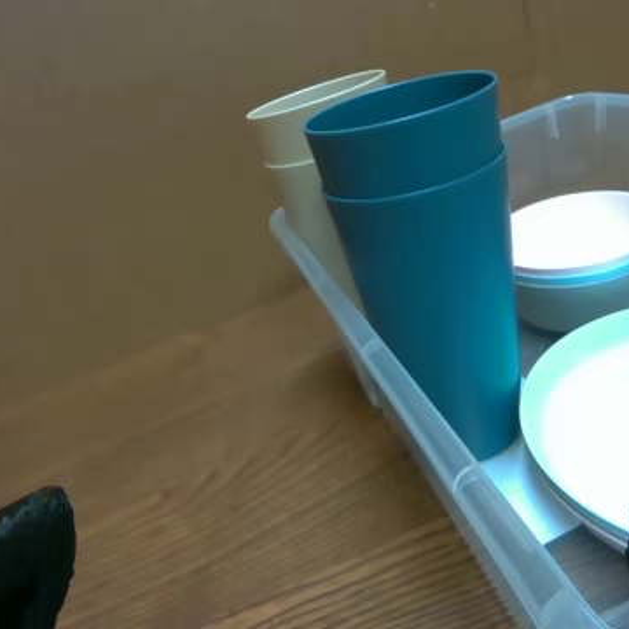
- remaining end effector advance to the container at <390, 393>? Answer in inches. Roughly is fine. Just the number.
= 4
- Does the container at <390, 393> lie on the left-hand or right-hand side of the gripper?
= right
